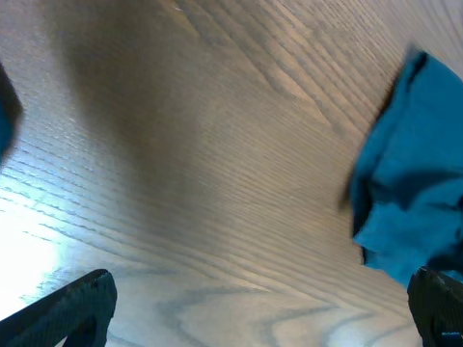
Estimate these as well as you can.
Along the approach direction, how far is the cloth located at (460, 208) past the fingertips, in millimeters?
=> 306 millimeters
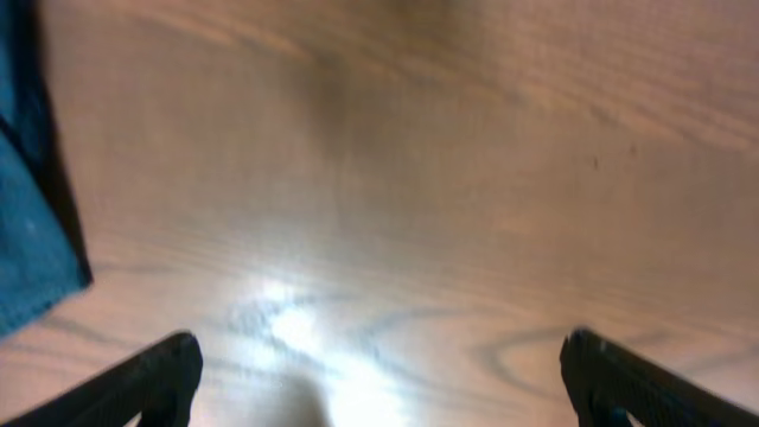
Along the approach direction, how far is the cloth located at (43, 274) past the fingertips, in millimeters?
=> 160 millimeters
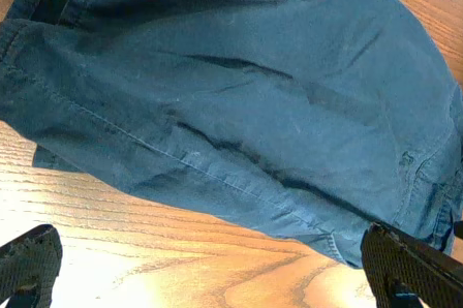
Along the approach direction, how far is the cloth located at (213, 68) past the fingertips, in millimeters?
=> 191 millimeters
